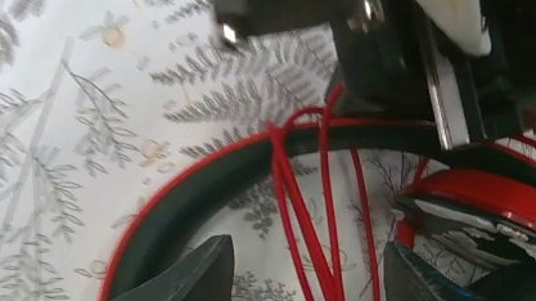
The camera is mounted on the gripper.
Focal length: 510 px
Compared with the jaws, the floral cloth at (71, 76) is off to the left.
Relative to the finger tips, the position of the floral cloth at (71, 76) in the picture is higher.
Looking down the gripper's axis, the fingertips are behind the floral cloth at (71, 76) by 4.0 inches.
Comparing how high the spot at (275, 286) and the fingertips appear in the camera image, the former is lower.
